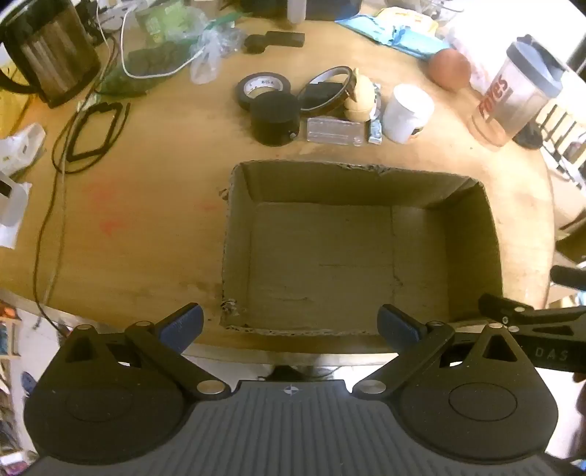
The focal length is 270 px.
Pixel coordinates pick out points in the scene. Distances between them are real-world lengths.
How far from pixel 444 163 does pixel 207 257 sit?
0.317m

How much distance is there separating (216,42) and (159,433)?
1.627 feet

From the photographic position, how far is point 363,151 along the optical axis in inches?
12.20

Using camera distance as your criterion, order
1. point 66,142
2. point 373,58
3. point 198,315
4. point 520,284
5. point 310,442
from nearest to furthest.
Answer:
point 310,442 < point 198,315 < point 520,284 < point 66,142 < point 373,58

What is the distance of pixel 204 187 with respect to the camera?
0.290 meters

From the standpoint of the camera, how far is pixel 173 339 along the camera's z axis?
0.102 meters

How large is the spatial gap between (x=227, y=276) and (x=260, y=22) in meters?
0.523

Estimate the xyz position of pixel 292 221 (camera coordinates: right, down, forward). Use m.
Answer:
(0.003, -0.023, 0.272)

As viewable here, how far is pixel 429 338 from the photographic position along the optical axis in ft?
0.267

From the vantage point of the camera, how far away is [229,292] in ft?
0.637

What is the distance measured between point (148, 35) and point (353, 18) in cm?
41.1

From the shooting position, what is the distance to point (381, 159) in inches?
12.11

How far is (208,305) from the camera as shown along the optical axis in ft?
0.825

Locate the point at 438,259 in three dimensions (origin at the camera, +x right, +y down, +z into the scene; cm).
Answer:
(16.2, 1.6, 26.5)

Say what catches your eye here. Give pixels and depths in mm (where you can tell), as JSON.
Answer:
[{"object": "shaker bottle", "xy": [519, 91]}, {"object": "empty cardboard box", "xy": [472, 234], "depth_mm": 228}, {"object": "clear flat case", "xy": [335, 130]}, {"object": "orange ball", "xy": [448, 67], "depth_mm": 319}, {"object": "thin tape ring", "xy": [348, 85]}, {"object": "black round container", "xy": [275, 116], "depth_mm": 271}]

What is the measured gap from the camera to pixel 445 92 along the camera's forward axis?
1.187ft

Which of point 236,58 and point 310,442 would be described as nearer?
point 310,442

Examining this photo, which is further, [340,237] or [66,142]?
[66,142]
